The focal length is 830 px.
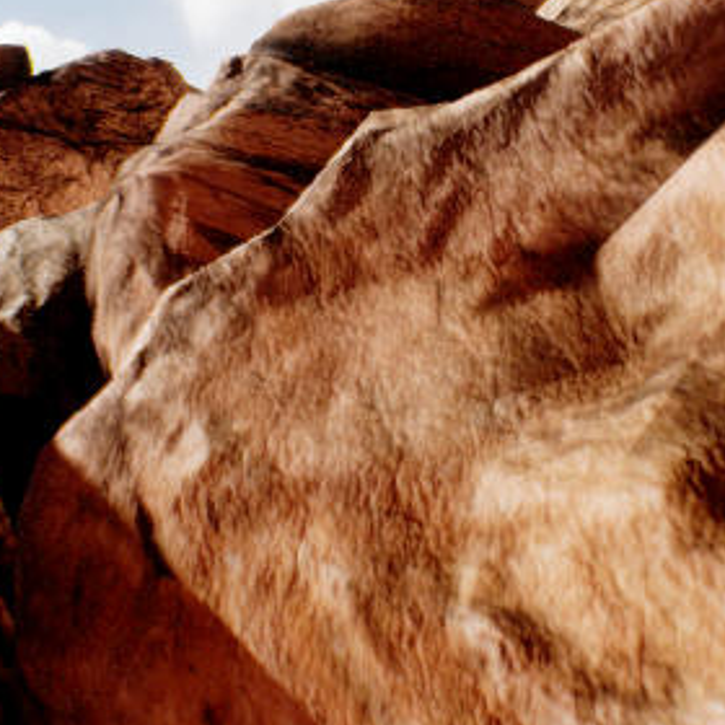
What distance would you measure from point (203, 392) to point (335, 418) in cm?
102

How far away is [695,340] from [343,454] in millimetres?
2080

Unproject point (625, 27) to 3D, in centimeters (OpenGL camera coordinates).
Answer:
(153, 195, -445)

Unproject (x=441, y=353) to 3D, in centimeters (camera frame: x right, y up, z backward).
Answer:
(49, 8, -507)

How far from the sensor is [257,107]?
1152 centimetres

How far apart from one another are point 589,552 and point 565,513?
0.22 meters

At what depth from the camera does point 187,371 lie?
5835 mm

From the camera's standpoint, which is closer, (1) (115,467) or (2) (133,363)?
(1) (115,467)

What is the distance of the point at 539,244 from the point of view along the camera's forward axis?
490cm

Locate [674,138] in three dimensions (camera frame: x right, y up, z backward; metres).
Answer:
(1.75, 1.25, -4.36)

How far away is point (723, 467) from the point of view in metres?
3.60

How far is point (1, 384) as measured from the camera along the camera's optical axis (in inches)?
547

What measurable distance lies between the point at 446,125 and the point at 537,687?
11.1 ft

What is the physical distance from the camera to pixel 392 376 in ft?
16.9

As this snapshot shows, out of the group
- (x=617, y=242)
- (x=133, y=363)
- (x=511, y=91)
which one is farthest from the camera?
(x=133, y=363)

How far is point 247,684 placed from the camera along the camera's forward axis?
466 centimetres

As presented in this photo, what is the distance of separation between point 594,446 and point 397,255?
2078 millimetres

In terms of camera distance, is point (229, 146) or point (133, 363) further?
point (229, 146)

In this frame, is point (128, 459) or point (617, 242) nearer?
point (617, 242)

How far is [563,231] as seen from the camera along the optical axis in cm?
484

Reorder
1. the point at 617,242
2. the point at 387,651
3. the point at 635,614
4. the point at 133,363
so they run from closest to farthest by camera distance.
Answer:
the point at 635,614
the point at 387,651
the point at 617,242
the point at 133,363

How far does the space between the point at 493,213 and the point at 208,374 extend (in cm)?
217

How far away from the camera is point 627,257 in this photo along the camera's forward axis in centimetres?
447
